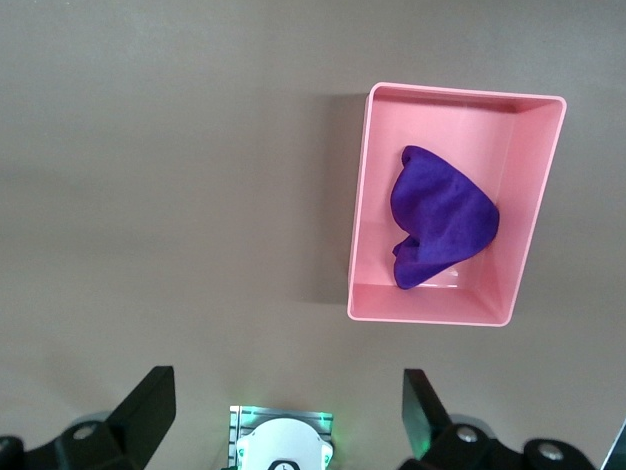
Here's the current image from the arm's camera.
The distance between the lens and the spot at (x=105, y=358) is 69.7 centimetres.
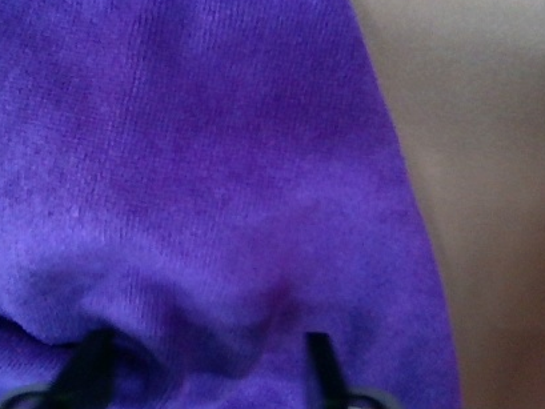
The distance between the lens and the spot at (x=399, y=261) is 14.7 centimetres.
